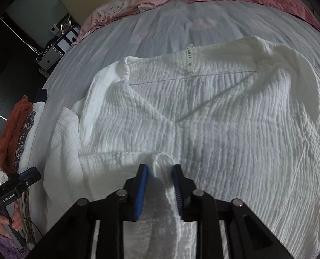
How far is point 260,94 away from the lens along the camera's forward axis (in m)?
0.11

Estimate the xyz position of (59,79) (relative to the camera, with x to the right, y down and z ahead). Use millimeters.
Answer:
(-421, -213, 407)

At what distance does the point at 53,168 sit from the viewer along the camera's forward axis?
0.511 ft

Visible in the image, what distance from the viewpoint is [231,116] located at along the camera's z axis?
0.403 ft

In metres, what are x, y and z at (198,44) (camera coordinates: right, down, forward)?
(0.068, -0.152, 0.191)

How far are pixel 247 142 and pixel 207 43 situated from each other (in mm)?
181

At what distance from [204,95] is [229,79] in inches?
1.73

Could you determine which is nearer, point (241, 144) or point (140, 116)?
point (241, 144)

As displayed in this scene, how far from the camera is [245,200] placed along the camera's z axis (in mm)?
88

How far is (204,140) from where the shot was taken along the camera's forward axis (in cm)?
12.6

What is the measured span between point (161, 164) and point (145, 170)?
17 millimetres

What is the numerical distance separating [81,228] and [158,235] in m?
0.09

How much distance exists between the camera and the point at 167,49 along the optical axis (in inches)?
8.31

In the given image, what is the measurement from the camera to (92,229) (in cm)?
5.1

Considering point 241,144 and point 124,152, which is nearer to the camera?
point 241,144

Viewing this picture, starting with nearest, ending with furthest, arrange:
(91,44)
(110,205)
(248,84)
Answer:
(110,205)
(248,84)
(91,44)

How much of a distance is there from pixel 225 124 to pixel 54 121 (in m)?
0.39

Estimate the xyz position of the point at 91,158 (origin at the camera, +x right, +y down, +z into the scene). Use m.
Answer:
(-0.089, 0.037, 0.151)

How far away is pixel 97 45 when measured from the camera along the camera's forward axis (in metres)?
0.38

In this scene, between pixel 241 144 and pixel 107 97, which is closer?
pixel 241 144

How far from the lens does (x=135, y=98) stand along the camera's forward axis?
0.18 meters

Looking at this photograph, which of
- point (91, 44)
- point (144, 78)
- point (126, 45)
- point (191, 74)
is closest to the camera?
point (191, 74)
